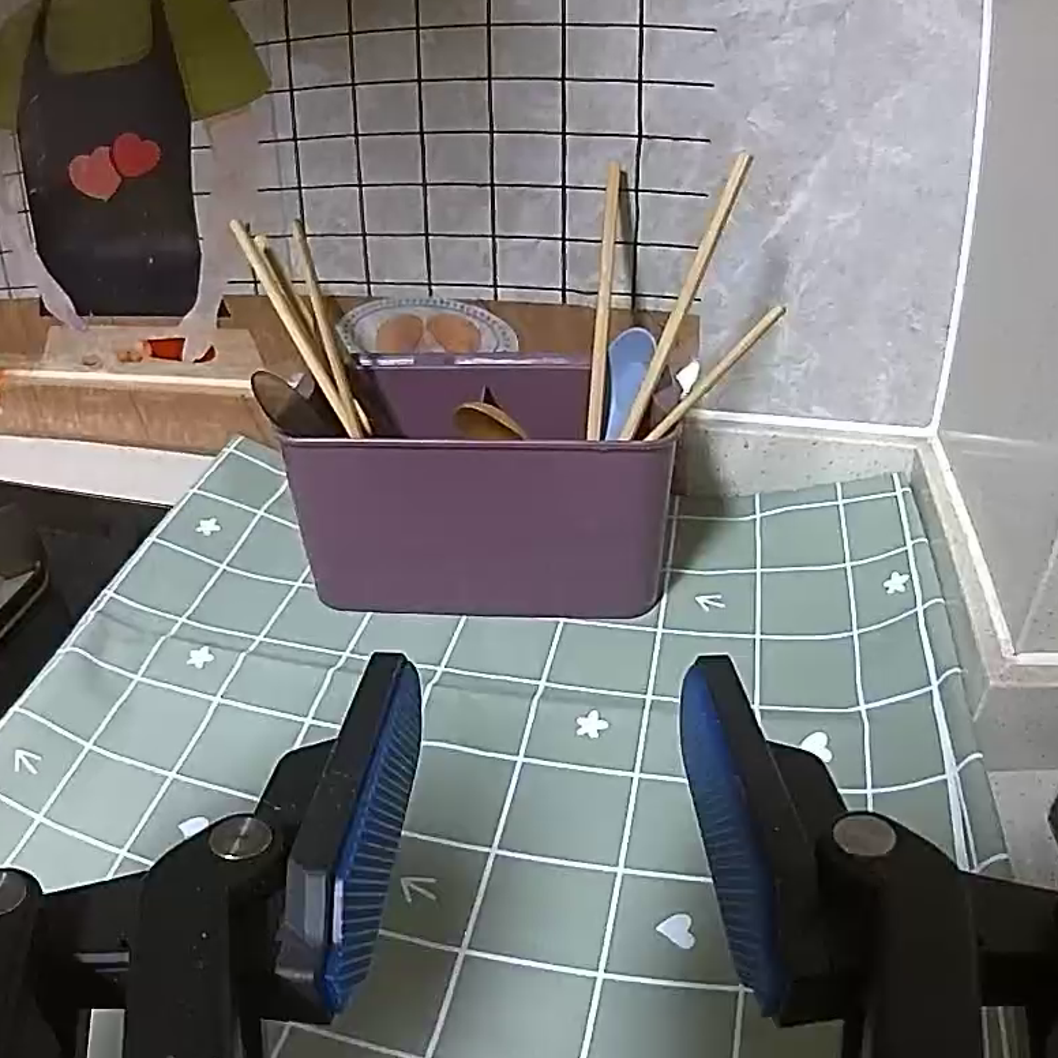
[request] I need the width of the purple holder near 550,521. [centimeters] Just the number.
[reply] 18.0
[request] Compute the depth of the purple holder near 550,521 in camera coordinates. [centimeters] Just the number.
[reply] 39.3
[request] What's the depth to the chopstick near 776,312 in centimeters? Just the number.
[reply] 43.8
